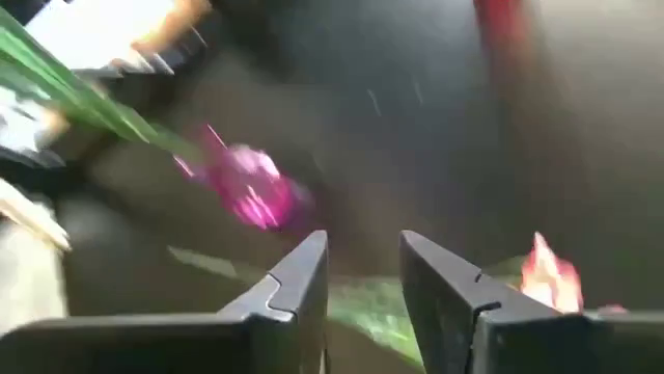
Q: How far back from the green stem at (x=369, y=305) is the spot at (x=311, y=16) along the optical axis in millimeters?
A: 146 mm
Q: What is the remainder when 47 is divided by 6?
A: The remainder is 5.
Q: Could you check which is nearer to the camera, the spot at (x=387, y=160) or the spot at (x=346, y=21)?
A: the spot at (x=387, y=160)
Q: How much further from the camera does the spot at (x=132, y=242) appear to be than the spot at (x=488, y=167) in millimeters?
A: 106 mm
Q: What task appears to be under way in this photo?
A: Possibly handling or arranging artificial flowers
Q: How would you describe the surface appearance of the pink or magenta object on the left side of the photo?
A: It appears shiny, with bright highlights and a blurred outline.
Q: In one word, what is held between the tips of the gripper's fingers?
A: Nothing
